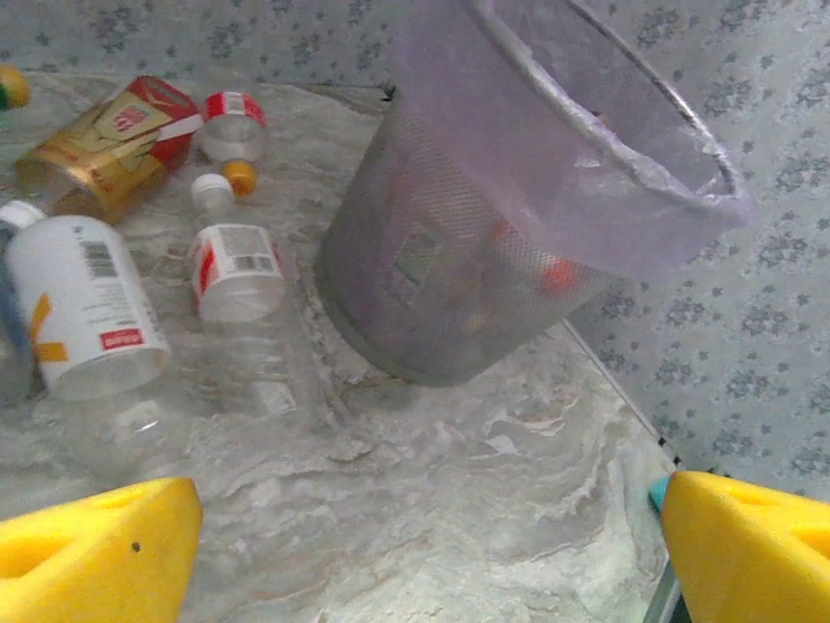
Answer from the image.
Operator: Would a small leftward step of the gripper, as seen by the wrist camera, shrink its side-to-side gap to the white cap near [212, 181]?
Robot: Yes.
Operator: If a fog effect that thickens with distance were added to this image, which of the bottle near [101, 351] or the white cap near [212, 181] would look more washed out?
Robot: The white cap.
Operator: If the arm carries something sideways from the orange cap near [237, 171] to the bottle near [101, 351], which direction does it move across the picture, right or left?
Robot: Left.
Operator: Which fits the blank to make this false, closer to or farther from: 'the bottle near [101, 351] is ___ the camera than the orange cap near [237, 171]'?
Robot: Farther from.
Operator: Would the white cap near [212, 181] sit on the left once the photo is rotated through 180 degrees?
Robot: No.
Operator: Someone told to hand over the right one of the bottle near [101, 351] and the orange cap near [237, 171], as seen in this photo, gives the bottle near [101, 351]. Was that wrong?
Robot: Yes.
